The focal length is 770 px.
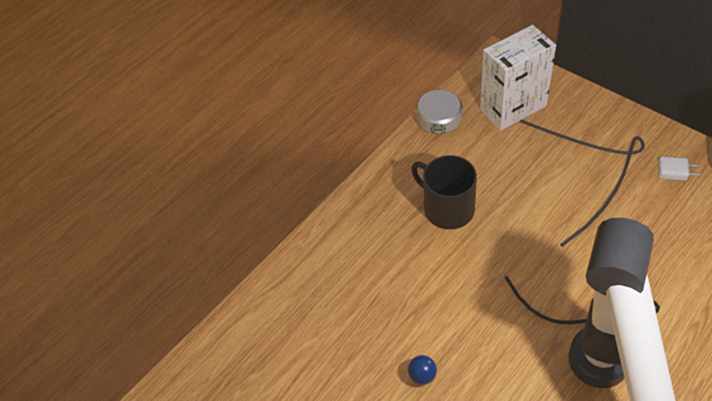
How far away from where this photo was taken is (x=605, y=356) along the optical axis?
3.418 feet

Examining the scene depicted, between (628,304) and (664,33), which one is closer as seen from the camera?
(628,304)

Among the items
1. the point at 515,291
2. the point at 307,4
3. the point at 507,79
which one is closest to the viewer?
the point at 515,291

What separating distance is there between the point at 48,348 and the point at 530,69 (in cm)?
146.5

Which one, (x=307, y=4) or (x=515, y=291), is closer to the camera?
(x=515, y=291)

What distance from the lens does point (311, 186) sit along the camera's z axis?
7.487 feet

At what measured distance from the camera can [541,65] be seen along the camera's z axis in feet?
4.37

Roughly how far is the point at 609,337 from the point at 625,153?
45.0 centimetres

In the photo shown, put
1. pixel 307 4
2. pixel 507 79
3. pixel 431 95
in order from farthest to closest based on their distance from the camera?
1. pixel 307 4
2. pixel 431 95
3. pixel 507 79

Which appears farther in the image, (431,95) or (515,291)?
(431,95)

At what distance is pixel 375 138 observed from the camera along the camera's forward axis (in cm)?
236.9

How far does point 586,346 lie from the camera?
1.04m

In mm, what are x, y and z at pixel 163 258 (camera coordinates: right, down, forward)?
(-544, 165, 2180)

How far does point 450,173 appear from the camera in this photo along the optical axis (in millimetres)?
1305

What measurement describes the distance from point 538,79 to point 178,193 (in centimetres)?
129.7

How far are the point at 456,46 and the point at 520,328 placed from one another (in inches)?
61.68

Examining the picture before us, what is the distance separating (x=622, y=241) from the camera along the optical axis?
2.923 feet

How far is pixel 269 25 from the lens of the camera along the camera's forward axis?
2720 millimetres

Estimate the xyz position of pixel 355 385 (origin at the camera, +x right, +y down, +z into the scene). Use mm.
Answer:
(-1, 275, 1148)

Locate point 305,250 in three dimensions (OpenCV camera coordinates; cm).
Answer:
(-8.5, 8.3, 129.7)

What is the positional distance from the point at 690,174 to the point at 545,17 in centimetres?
143.4

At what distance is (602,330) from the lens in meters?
1.01

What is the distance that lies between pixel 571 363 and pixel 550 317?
83mm
